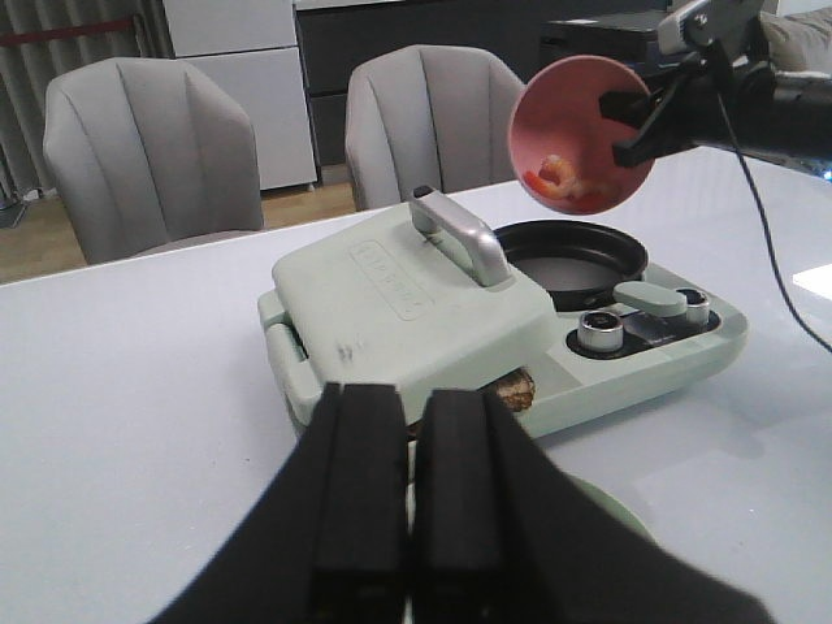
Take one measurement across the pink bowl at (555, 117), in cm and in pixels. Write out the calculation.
Physical size: about 13.1 cm
Edges: (575, 56), (583, 213)
Size in the image = sqrt((583 - 575)^2 + (213 - 56)^2) = 157 px
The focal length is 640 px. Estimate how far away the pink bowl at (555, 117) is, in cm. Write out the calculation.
Distance = focal length * physical size / size in the image = 640 * 13.1 / 157 = 53.4 cm
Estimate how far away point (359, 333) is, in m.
0.453
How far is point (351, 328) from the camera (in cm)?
46.2
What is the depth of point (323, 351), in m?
0.450
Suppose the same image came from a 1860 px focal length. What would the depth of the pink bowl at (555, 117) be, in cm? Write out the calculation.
Distance = focal length * physical size / size in the image = 1860 * 13.1 / 157 = 155.2 cm
